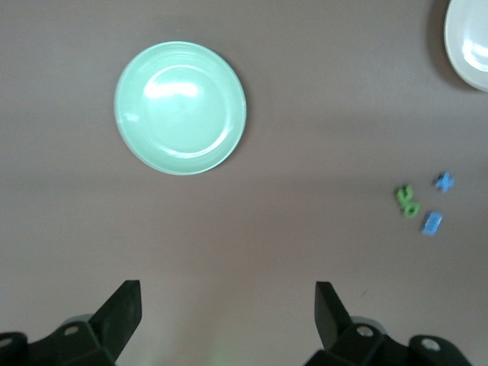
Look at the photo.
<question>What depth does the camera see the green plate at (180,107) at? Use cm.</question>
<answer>Around 47.1 centimetres</answer>
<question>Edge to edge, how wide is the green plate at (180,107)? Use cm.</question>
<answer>Around 20.2 centimetres</answer>
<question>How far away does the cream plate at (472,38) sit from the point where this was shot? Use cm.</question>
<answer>Around 43.5 centimetres</answer>
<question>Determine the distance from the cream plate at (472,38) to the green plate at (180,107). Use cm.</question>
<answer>Around 45.2 centimetres</answer>
